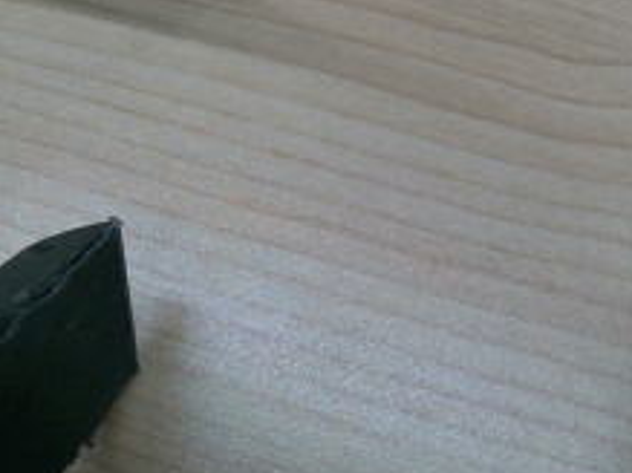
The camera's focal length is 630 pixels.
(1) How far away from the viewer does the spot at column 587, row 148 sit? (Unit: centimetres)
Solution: Roughly 10.9 centimeters.
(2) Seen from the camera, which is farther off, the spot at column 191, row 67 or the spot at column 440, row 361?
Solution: The spot at column 191, row 67.
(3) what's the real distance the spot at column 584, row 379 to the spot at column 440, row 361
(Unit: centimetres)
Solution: Roughly 2.2 centimeters.
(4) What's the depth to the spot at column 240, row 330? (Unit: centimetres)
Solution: Roughly 10.1 centimeters.
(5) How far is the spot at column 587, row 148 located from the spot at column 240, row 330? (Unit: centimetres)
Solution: Roughly 6.8 centimeters.
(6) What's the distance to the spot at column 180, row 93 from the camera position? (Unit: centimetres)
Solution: Roughly 12.1 centimeters.
